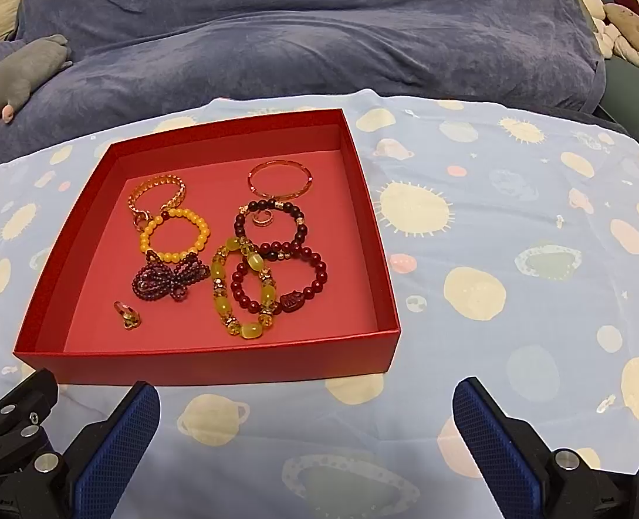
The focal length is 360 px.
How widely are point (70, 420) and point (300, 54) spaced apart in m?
0.85

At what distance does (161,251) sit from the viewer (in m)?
0.28

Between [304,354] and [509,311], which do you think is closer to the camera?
[304,354]

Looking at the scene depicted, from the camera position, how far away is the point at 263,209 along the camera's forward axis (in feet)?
1.00

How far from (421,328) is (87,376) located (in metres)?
0.22

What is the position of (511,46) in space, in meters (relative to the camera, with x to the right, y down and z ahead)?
(0.541, -0.610, 0.792)

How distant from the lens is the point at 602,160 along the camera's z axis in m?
0.36

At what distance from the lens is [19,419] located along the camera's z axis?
8.1cm

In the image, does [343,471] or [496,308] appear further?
[496,308]

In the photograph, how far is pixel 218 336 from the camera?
227mm

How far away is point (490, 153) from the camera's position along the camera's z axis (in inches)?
13.89

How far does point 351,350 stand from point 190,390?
10.4cm

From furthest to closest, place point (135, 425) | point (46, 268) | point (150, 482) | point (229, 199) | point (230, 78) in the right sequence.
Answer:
point (230, 78) > point (229, 199) > point (46, 268) > point (150, 482) > point (135, 425)

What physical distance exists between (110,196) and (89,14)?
1.31 meters

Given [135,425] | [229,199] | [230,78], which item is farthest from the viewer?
[230,78]

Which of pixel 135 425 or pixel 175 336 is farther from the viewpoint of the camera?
pixel 175 336

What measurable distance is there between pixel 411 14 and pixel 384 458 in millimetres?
1177

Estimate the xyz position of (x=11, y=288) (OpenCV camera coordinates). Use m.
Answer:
(-0.306, 0.023, 0.265)

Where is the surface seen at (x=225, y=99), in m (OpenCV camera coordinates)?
(-0.128, -0.224, 0.459)

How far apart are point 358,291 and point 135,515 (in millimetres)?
204

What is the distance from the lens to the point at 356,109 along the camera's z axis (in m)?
0.41

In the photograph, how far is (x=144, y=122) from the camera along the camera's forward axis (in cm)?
45.1

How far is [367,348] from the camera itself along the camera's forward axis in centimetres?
17.8
